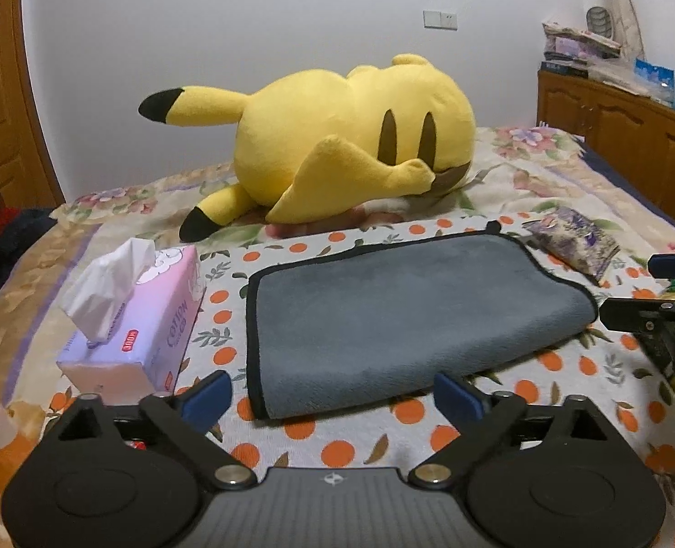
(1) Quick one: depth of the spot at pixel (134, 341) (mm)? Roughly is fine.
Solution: about 203 mm
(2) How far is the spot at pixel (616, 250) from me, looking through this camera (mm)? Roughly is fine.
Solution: about 336 mm
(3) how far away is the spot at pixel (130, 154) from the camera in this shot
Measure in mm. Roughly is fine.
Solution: about 1302 mm
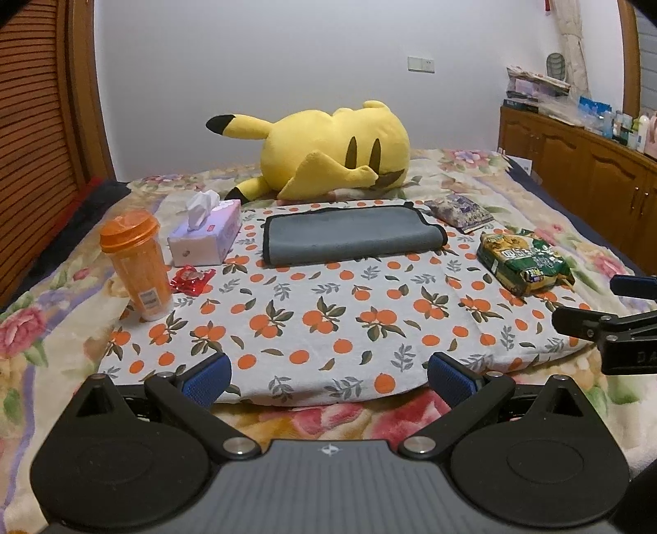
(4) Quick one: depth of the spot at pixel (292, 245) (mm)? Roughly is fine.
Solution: about 459 mm
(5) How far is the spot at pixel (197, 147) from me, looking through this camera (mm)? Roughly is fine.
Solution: about 1549 mm
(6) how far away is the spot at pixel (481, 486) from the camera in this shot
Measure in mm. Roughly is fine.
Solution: about 43 mm
